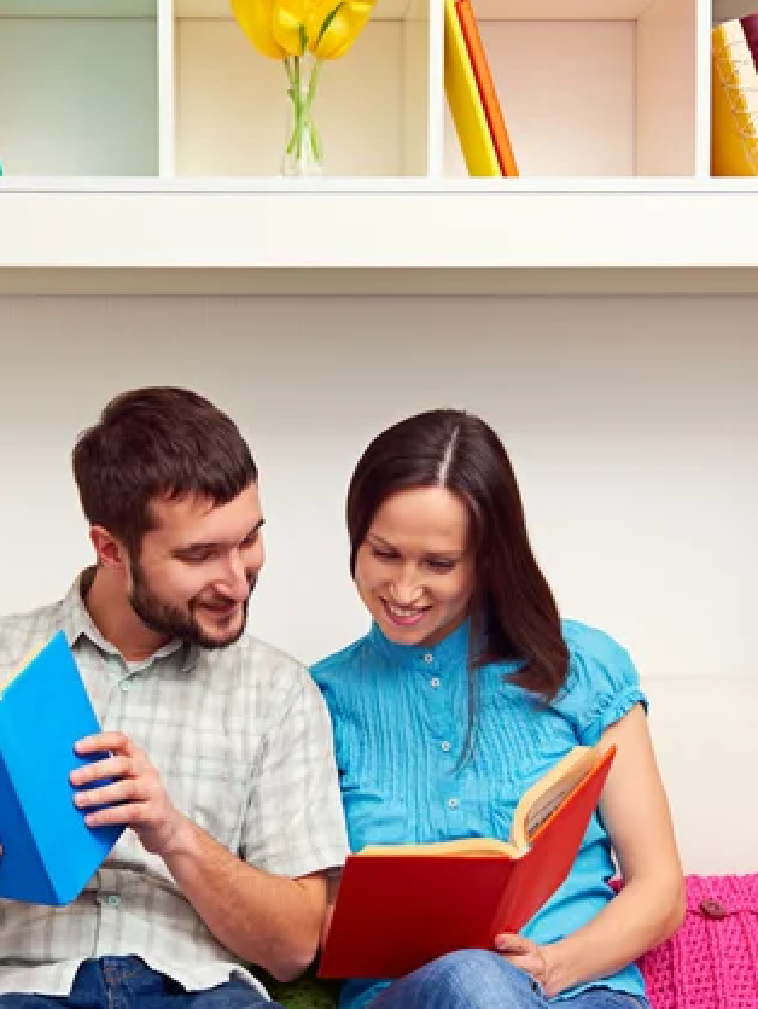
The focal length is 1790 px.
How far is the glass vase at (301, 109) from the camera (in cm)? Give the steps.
Opposite edges: (304, 56), (303, 176)
Actual size: about 14.8 cm
Size in the image = sqrt((304 - 303)^2 + (176 - 56)^2) = 120 px
Distance = focal length * actual size / size in the image = 1790 * 14.8 / 120 = 220.8 cm
